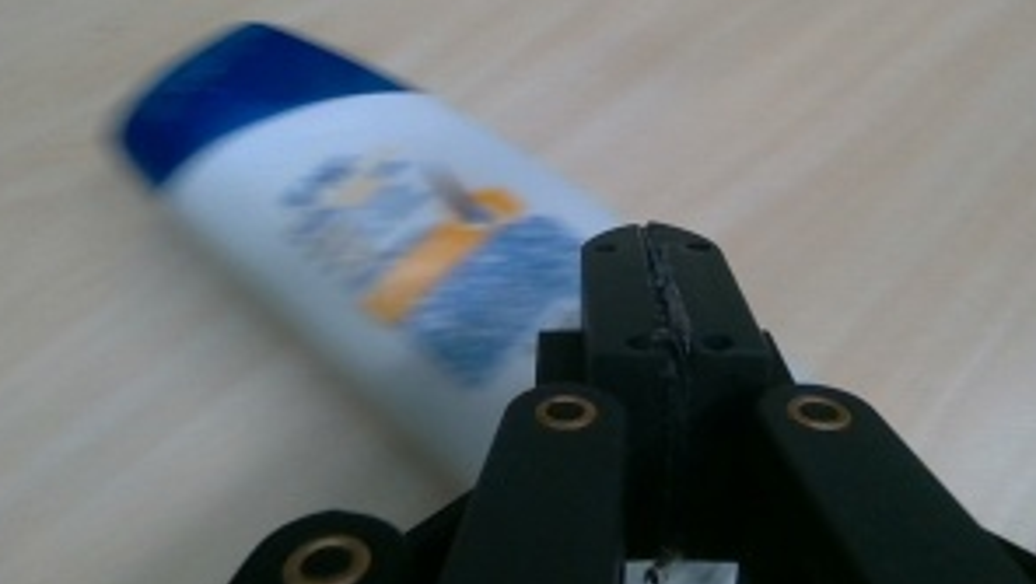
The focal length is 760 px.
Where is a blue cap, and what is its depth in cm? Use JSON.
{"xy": [260, 71], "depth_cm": 15.5}
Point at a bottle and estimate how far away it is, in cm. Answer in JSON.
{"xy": [404, 232], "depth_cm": 14.1}
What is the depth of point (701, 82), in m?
0.20
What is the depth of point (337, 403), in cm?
15.6
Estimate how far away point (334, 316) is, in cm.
14.1
